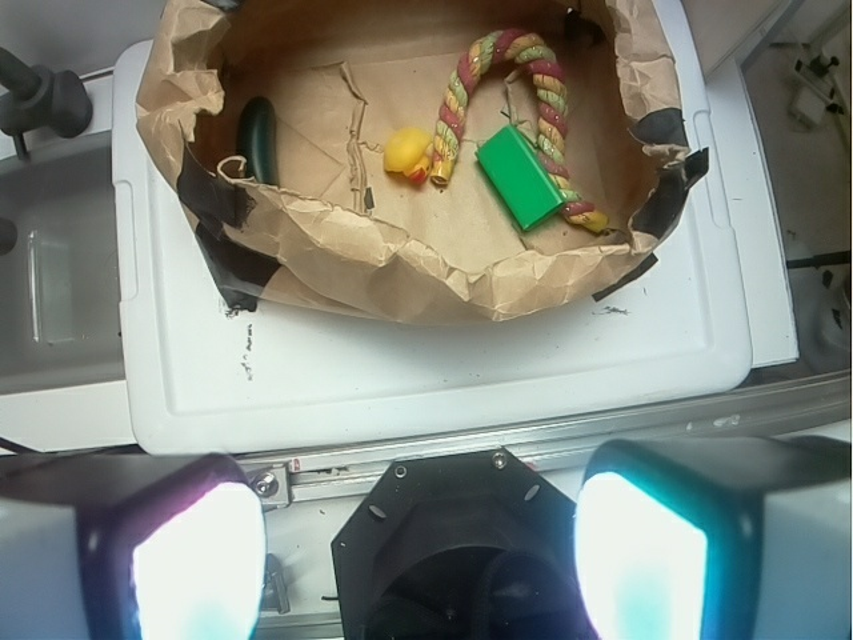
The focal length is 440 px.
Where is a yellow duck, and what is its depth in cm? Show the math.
Pixel: (407, 150)
Opposite edges: (385, 145), (431, 160)
Apparent size = √((431 − 385)² + (160 − 145)²) = 48 px
Real size ≈ 3.0 cm
Depth = focal length × real size ÷ apparent size = 440 × 3.0 ÷ 48 = 27.5 cm
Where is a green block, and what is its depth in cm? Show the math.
Pixel: (508, 159)
Opposite edges: (494, 136), (546, 217)
Apparent size = √((546 − 494)² + (217 − 136)²) = 96 px
Real size ≈ 6.2 cm
Depth = focal length × real size ÷ apparent size = 440 × 6.2 ÷ 96 = 28.4 cm
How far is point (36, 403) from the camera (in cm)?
28.7
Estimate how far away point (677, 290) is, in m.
0.281
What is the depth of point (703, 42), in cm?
28.4
